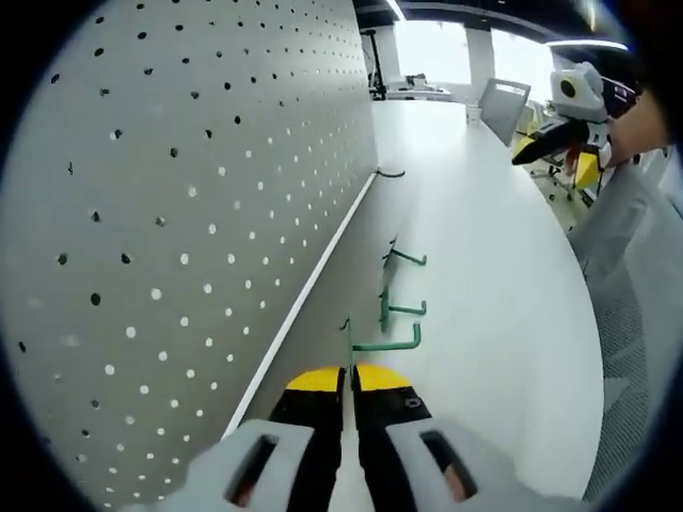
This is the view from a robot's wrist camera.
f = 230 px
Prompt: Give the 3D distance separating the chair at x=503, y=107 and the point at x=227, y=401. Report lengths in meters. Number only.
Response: 1.315

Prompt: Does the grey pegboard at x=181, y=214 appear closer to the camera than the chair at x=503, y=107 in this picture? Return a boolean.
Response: true

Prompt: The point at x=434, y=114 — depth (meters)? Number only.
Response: 0.880

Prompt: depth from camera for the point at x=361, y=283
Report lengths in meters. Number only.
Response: 0.236

